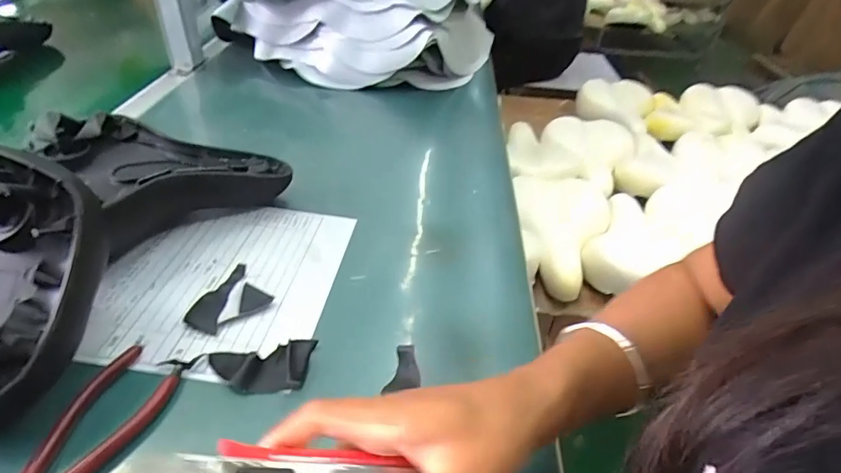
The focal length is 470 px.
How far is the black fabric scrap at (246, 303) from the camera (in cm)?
38.8
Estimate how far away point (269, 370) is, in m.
0.331
